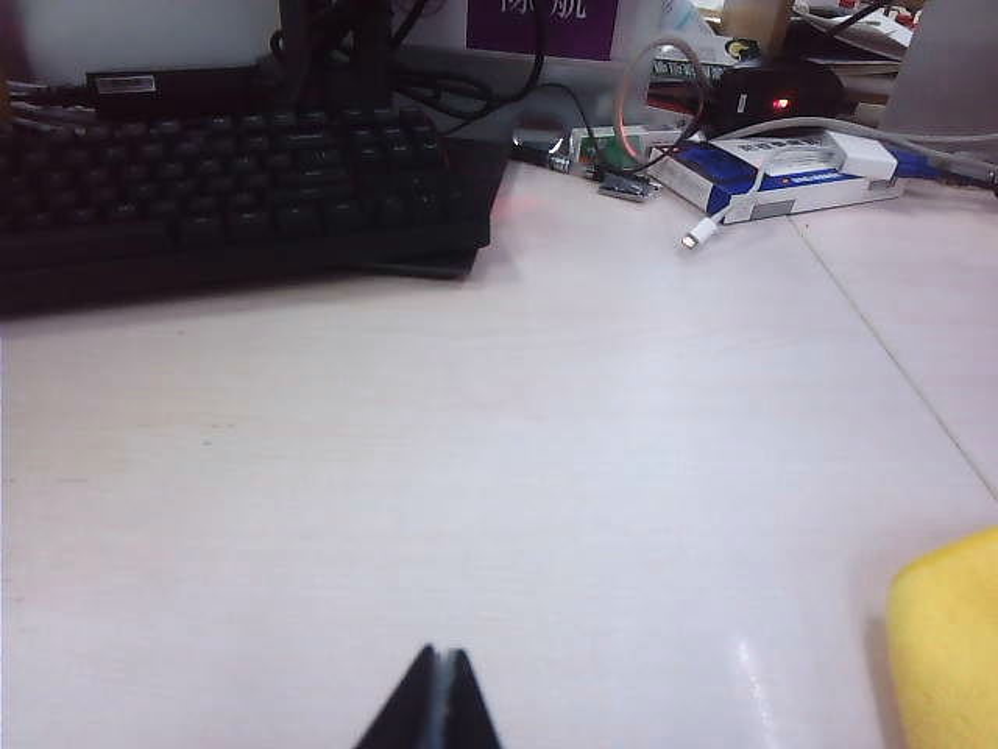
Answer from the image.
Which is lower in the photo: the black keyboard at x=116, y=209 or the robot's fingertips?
the robot's fingertips

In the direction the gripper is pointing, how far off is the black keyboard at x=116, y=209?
about 0.290 meters

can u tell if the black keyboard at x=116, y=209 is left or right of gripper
left

